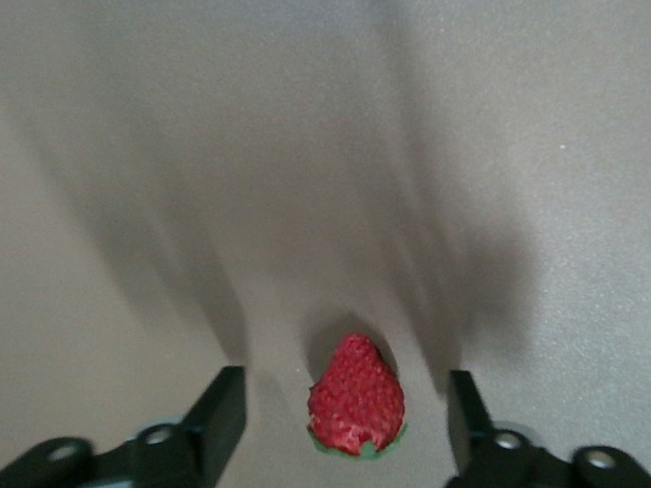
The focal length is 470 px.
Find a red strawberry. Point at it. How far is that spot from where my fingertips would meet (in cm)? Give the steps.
Where the fingertips would meet: at (346, 406), depth ≈ 16.4 cm
Red strawberry: at (357, 399), depth ≈ 14.5 cm
Forward = object depth - fingertip depth = 14.5 - 16.4 = -1.9 cm
Right of the fingertips ≈ 0.4 cm
Down from the fingertips ≈ -0.9 cm
Total distance = sqrt(forward^2 + right^2 + down^2) = sqrt((-1.9)^2 + 0.4^2 + (-0.9)^2) = 2.1 cm
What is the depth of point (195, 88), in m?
0.15
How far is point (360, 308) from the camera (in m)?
0.15
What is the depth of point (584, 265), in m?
0.14
